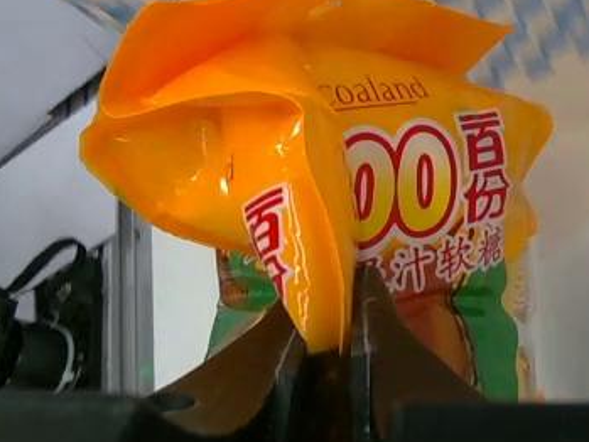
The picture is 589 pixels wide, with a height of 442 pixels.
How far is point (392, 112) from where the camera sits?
0.455 feet

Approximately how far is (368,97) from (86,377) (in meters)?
0.475

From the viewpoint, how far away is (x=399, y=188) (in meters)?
0.136

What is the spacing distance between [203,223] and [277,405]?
0.059m

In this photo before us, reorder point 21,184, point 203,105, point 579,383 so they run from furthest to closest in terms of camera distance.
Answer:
point 21,184
point 579,383
point 203,105

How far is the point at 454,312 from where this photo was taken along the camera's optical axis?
150 mm

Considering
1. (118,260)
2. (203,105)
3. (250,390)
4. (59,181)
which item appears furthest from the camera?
(59,181)

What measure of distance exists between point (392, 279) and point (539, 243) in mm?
237

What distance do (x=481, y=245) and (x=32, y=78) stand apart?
2.226 ft

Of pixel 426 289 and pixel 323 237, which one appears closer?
pixel 323 237

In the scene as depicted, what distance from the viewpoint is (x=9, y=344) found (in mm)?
524

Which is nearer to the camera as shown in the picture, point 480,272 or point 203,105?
point 203,105

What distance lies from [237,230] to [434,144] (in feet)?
0.158

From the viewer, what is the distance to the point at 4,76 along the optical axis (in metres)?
0.723

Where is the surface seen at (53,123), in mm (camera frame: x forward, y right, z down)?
(773, -269, -110)

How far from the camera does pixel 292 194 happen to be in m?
0.113

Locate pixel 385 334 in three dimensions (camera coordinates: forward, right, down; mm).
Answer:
(99, 14, 17)

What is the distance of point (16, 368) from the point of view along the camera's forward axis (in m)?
0.522

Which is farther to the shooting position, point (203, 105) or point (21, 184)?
point (21, 184)

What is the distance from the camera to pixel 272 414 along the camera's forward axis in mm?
77

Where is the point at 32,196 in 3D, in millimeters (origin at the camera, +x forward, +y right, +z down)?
(738, -276, -27)

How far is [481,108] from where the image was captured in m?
0.157

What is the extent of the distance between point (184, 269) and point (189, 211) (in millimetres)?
407
